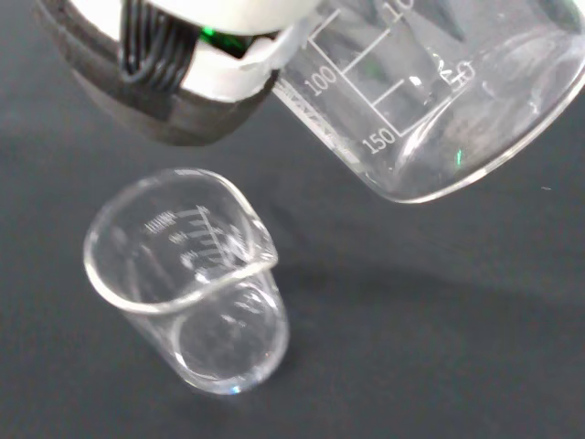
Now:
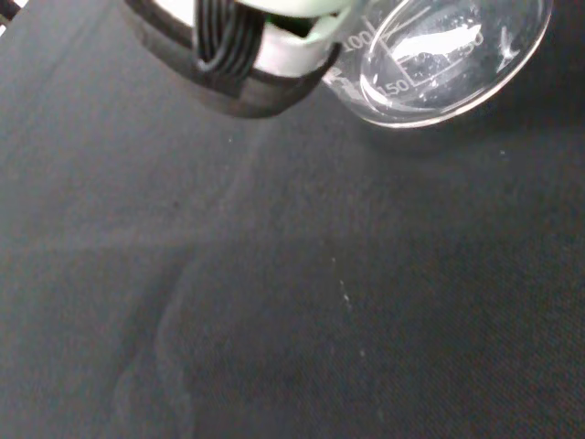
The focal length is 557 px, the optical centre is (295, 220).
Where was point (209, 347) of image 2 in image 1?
[311, 213]
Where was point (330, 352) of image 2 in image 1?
[379, 220]
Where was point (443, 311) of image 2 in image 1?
[429, 211]
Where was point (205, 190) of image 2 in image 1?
[291, 139]
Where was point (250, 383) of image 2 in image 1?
[339, 229]
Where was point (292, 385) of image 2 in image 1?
[361, 230]
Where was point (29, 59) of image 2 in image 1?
out of view
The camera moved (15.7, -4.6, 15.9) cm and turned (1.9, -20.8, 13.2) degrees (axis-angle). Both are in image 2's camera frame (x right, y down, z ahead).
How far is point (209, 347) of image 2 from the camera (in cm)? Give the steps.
Match in image 1: (311, 213)
Lens distortion: small
Without the rotation = (311, 213) rotated by (-1.9, 20.8, -13.2) degrees = (523, 203)
Disparity in x = 523 - 209 = 314 px
Pixels from centre = 523 - 295 = 228 px
Depth = (focal length * move right - pixels from centre * move ahead) / disparity = (557 * 15.7 - 228 * 15.9) / 314 = (8744.9 - 3625.2) / 314 = 5119.7 / 314 = 16.3 cm
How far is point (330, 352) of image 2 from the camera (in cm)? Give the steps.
Match in image 1: (379, 220)
Lens distortion: small
Without the rotation = (379, 220) rotated by (-1.9, 20.8, -13.2) degrees = (606, 192)
Disparity in x = 606 - 330 = 276 px
Pixels from centre = 606 - 295 = 311 px
Depth = (focal length * move right - pixels from centre * move ahead) / disparity = (557 * 15.7 - 311 * 15.9) / 276 = (8744.9 - 4944.9) / 276 = 3800 / 276 = 13.8 cm
